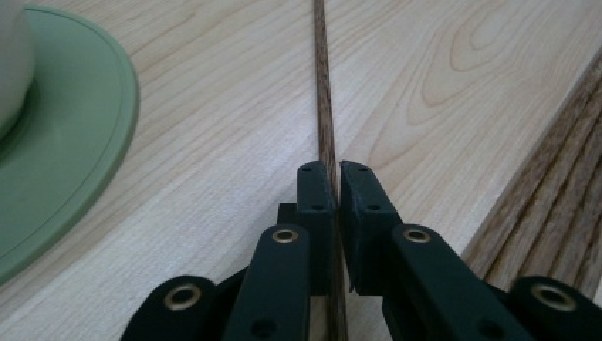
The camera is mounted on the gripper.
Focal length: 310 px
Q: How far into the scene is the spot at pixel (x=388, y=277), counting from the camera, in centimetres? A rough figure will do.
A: 7 centimetres
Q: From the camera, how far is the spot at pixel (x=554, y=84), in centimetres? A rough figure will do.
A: 15 centimetres
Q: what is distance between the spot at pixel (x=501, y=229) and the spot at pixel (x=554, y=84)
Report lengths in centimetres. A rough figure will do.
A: 9 centimetres
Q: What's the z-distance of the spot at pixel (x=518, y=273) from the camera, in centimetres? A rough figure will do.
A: 10 centimetres
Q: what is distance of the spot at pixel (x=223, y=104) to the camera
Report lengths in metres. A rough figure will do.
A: 0.14 metres
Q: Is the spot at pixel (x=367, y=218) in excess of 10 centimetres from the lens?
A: no
